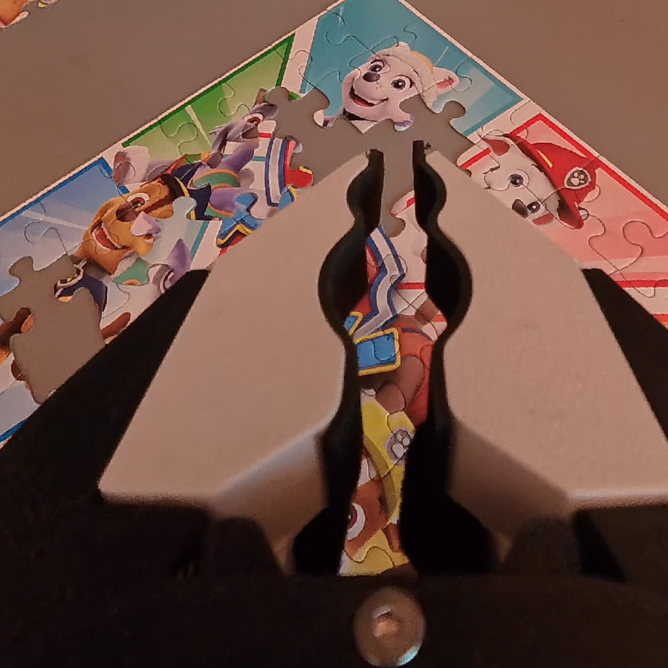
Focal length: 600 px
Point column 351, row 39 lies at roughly 27.3 centimetres from the camera.
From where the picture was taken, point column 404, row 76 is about 25.8 centimetres away.
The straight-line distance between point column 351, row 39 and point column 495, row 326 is 23.8 centimetres.
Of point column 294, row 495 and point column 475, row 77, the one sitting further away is point column 475, row 77.
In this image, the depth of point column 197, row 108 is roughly 28.0 centimetres.
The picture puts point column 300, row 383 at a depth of 7.9 centimetres.
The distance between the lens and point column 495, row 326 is 8.4 centimetres.
